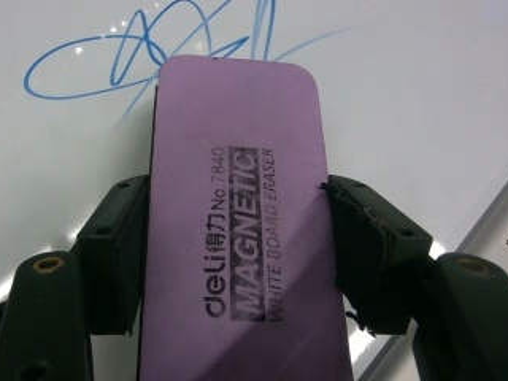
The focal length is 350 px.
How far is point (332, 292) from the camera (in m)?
0.079
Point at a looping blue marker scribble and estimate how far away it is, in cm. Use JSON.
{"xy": [135, 43], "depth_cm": 14.7}
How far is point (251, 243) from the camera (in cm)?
8.1
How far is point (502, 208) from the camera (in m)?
0.121
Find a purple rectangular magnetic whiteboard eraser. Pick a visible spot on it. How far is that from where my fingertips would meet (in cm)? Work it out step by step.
Where the fingertips would meet: at (234, 213), depth: about 11.4 cm
Purple rectangular magnetic whiteboard eraser: at (243, 316), depth: about 7.5 cm
Forward = object depth - fingertip depth = 7.5 - 11.4 = -3.9 cm
Right of the fingertips: about -0.1 cm
Down from the fingertips: about 2.0 cm
Distance = sqrt(forward^2 + right^2 + down^2) = sqrt((-3.9)^2 + (-0.1)^2 + 2.0^2) = 4.4 cm
